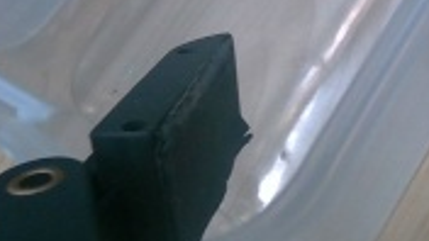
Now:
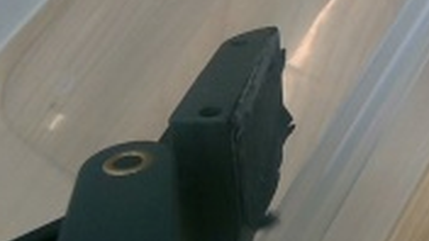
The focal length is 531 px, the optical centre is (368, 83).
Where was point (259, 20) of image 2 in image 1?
[286, 16]
